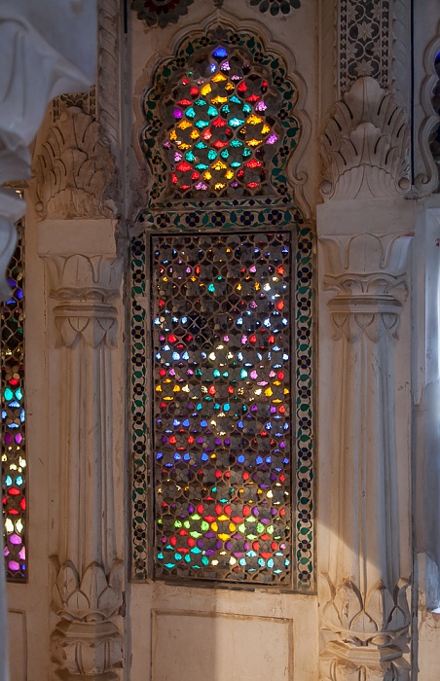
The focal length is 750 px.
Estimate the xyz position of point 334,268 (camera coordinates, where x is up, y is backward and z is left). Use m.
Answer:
(0.32, -3.31, -0.50)

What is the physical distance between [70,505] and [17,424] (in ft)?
1.65

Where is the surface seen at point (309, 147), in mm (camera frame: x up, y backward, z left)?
(875, -3398, -403)

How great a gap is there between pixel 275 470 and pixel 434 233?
4.28 feet

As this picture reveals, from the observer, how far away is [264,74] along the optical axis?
3.43 m

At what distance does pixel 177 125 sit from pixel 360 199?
3.10 ft

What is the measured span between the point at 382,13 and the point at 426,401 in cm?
170

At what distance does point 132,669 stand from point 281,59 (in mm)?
2945

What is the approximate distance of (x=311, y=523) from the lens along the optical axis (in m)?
3.49

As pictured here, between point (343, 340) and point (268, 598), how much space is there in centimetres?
126

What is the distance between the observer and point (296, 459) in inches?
137

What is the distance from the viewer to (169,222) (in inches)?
140

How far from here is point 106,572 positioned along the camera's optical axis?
3541 millimetres

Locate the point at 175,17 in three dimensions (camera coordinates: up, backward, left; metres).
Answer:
(1.49, -3.46, 0.20)

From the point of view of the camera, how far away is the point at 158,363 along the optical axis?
3592 millimetres

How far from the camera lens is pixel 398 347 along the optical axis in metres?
3.36

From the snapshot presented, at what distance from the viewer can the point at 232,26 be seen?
3422 mm

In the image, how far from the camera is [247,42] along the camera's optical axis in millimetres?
3434
